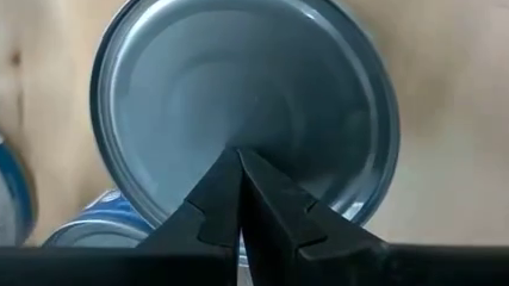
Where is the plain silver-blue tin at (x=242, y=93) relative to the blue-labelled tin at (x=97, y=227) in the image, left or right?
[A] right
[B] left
[A]
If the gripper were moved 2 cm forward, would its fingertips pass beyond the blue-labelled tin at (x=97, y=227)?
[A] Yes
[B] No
[A]
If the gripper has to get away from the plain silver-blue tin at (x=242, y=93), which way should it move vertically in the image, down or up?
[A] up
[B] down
[B]
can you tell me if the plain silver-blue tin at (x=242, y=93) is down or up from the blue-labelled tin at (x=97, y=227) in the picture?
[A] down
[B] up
[B]
